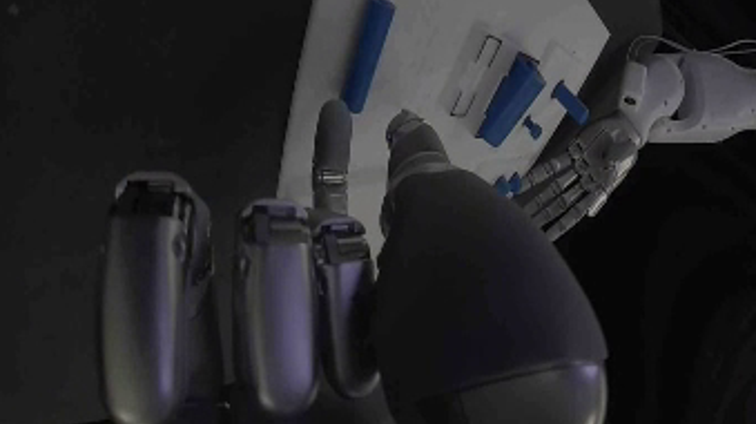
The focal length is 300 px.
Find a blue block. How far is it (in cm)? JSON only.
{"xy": [522, 83], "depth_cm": 21.1}
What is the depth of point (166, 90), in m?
0.12
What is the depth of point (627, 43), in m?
0.41
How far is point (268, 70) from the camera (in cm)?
14.1
